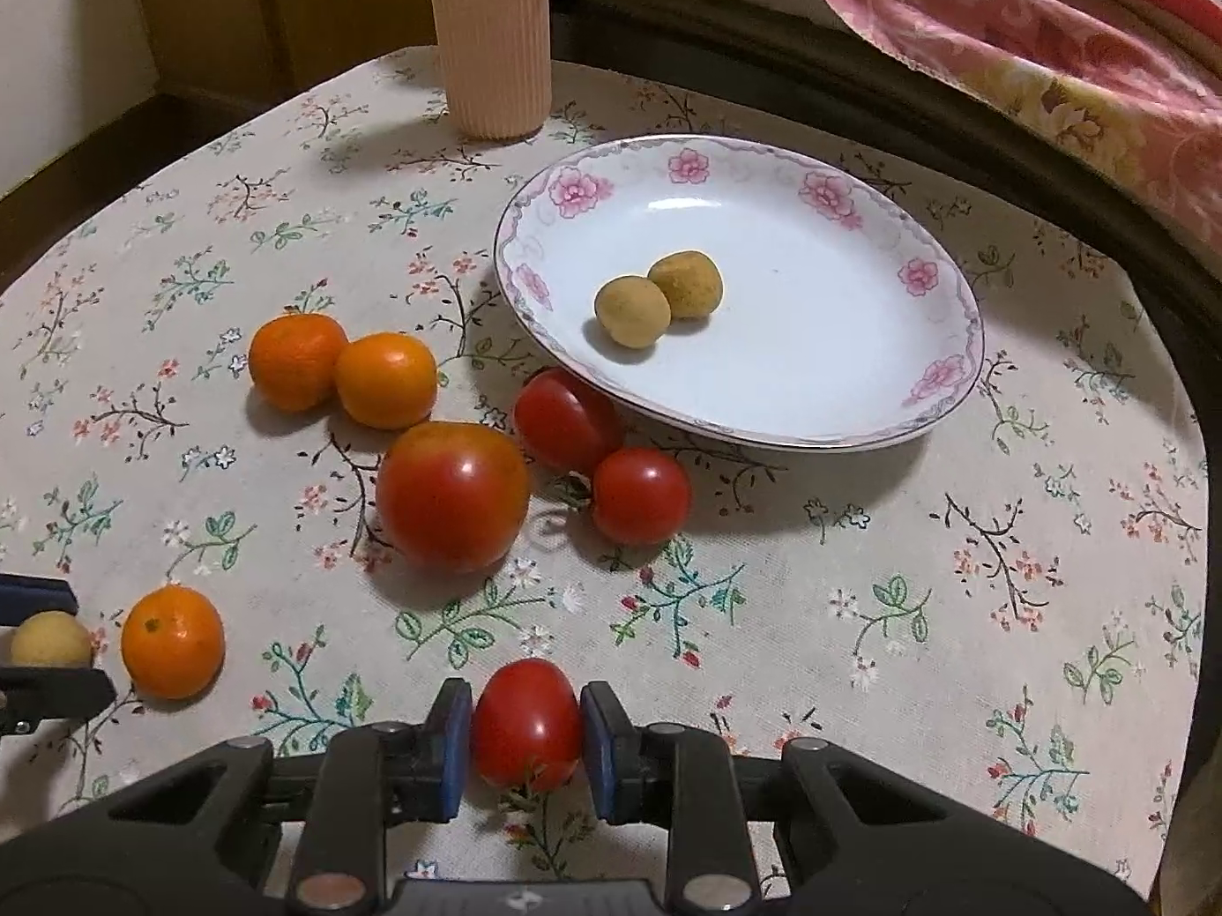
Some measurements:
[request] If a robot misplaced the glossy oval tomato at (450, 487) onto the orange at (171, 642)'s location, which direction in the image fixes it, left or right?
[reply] right
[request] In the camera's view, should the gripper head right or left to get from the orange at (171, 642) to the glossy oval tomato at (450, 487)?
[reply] right
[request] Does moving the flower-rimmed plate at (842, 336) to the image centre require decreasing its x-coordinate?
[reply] yes
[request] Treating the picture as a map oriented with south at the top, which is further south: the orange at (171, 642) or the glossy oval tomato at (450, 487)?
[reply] the glossy oval tomato
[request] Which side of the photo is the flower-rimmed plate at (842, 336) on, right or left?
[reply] right
